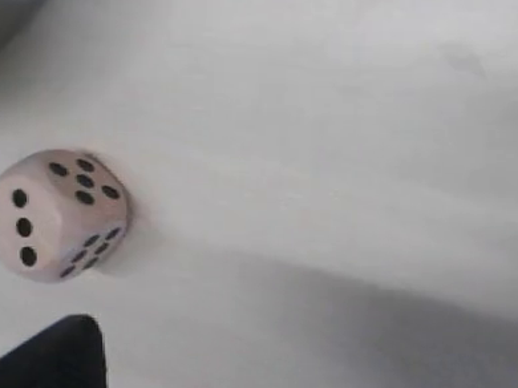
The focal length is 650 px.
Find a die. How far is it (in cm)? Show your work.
Position in the image: (56, 209)
Edge pixels: (5, 264), (104, 166)
Apparent size = √((104 − 5)² + (264 − 166)²) = 139 px
True size ≈ 3.9 cm
Depth = focal length × true size ÷ apparent size = 650 × 3.9 ÷ 139 = 18.2 cm
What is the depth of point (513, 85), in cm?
15.9
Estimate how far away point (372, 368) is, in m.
0.182
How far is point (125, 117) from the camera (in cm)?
19.8
